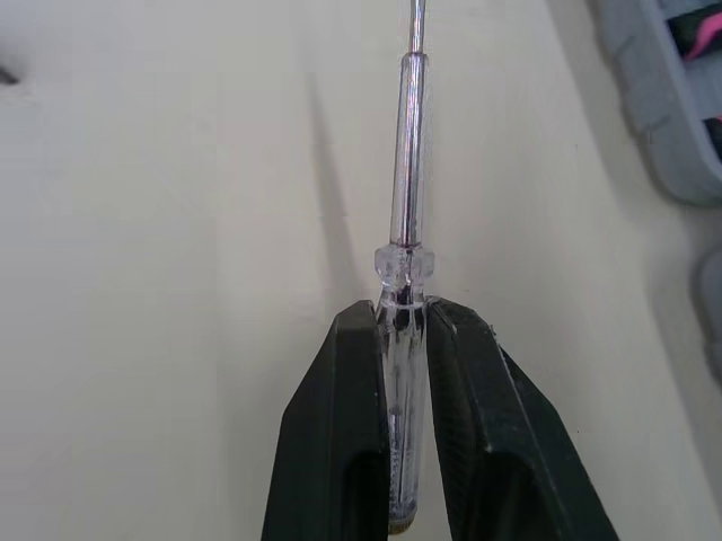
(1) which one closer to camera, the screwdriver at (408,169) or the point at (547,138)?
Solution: screwdriver at (408,169)
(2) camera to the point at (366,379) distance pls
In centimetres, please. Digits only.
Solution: 7
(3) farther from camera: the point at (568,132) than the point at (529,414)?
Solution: Yes
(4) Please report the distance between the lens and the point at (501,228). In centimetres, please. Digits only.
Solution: 13
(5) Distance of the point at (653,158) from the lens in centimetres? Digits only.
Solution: 12
